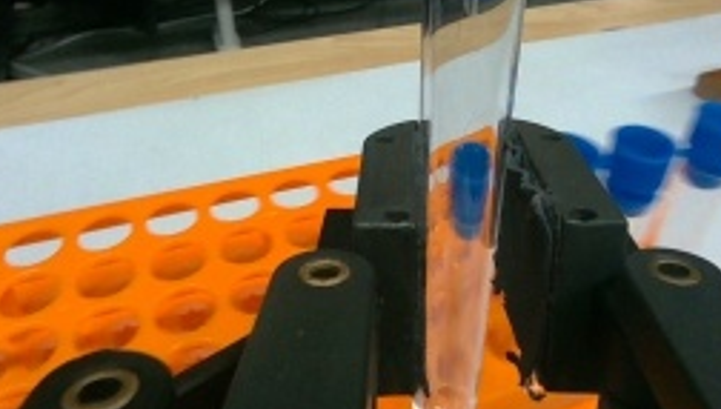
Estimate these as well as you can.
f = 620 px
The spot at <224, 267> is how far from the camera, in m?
0.21

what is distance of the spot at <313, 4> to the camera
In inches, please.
78

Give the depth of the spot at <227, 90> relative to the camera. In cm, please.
43

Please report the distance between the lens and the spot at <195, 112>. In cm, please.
37

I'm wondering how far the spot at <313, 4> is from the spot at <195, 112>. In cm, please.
172

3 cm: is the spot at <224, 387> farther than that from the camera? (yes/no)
Yes.

